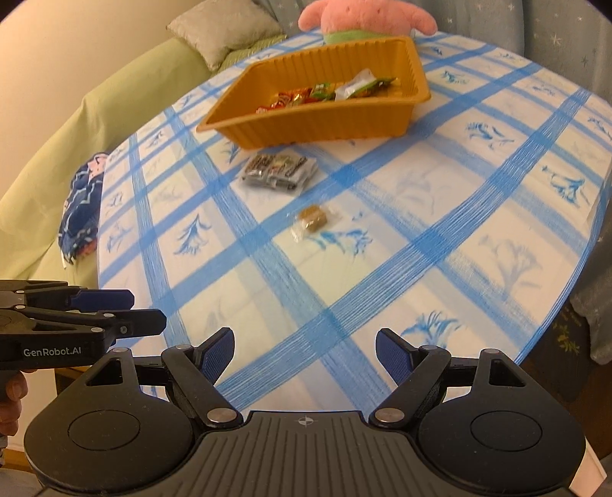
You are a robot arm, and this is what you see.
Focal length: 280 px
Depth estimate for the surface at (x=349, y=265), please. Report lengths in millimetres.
228
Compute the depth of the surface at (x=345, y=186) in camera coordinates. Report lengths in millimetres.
275
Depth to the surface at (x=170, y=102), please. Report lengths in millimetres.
1153
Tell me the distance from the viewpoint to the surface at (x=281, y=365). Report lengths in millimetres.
201
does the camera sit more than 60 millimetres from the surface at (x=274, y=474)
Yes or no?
no
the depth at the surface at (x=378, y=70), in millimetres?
355
